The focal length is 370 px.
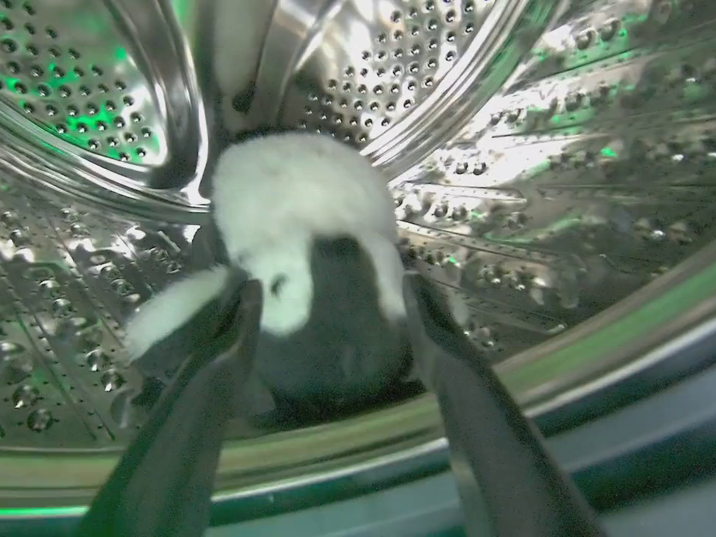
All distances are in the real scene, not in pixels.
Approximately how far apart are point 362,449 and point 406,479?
18mm

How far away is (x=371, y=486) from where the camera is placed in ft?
0.439

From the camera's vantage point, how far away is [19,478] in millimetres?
96

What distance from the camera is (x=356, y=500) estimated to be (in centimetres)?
13.2

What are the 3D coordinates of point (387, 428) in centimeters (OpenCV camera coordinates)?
(1.1, 6.1, 14.2)

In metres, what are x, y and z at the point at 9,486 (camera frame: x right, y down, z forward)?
(-0.099, 0.063, 0.093)

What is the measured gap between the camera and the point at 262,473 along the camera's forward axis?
0.130m

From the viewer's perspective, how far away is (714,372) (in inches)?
4.60

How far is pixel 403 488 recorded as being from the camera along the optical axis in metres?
0.133

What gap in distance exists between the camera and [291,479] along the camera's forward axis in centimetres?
13.1

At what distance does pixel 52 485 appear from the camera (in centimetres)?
10.0

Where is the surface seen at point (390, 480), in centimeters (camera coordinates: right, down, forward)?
(1.1, 7.7, 13.5)

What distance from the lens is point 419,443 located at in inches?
5.44
